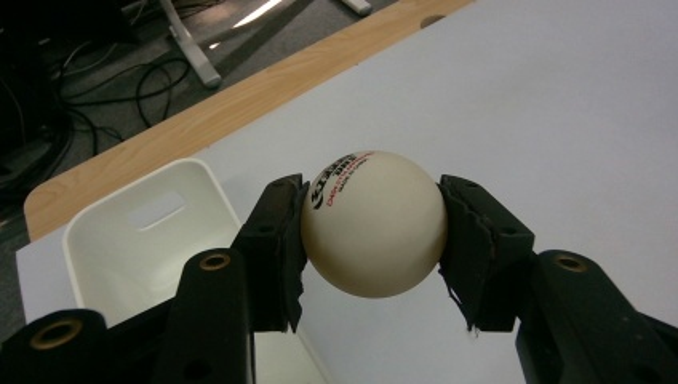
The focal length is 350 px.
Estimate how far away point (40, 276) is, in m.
0.308
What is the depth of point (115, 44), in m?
1.630
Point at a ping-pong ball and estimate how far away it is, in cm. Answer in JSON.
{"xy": [379, 255], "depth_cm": 8.3}
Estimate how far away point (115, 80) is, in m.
1.493
